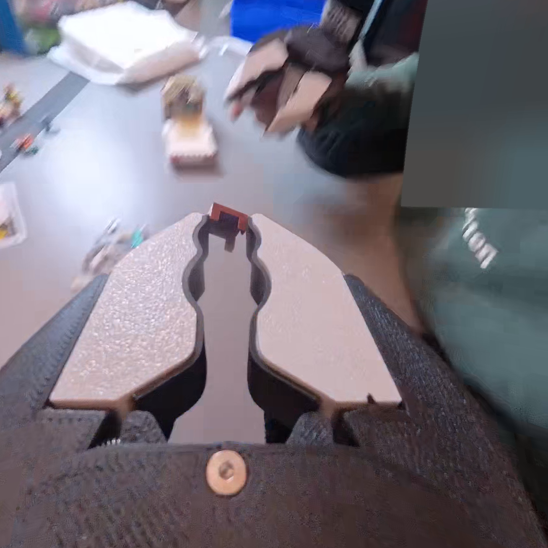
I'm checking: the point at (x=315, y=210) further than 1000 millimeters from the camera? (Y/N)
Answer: N
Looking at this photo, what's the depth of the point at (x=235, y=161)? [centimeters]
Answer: Around 49.0 centimeters.
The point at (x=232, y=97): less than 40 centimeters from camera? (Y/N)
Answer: Y
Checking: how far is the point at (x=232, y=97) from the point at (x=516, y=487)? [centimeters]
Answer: The distance is about 32.1 centimeters.
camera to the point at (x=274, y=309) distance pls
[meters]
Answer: Close to 0.086 meters.
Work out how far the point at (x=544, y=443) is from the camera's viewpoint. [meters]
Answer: About 0.267 meters from the camera.
